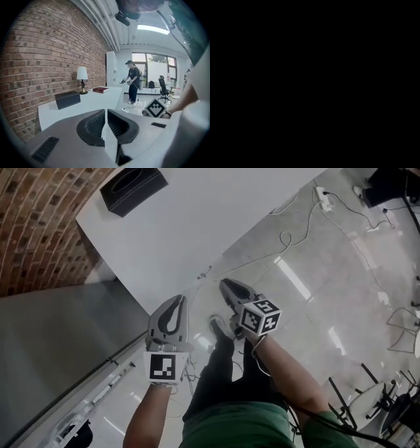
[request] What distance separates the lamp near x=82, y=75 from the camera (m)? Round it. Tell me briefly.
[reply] In camera coordinates, the lamp near x=82, y=75 has a depth of 0.6 meters.
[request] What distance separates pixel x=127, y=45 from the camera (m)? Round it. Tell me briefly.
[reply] In camera coordinates, pixel x=127, y=45 has a depth of 2.3 meters.
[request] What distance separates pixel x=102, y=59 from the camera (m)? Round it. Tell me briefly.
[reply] In camera coordinates, pixel x=102, y=59 has a depth of 1.5 meters.
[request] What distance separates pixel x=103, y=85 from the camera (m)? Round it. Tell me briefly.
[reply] In camera coordinates, pixel x=103, y=85 has a depth of 1.6 meters.
